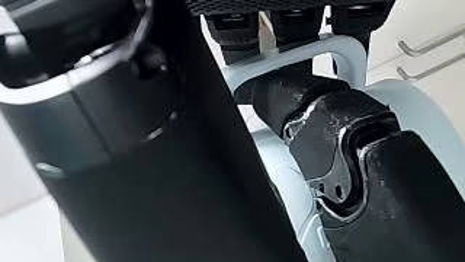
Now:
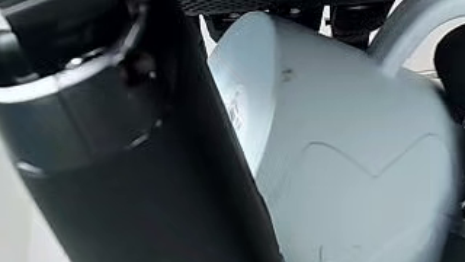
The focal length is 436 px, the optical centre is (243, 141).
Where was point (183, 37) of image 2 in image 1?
on the gripper
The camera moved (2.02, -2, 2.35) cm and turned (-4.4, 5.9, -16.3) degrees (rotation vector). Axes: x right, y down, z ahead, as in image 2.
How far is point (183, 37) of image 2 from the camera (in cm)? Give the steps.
Match in image 1: it moves with the camera, so can't triangulate
Estimated depth ~ 6.1 cm
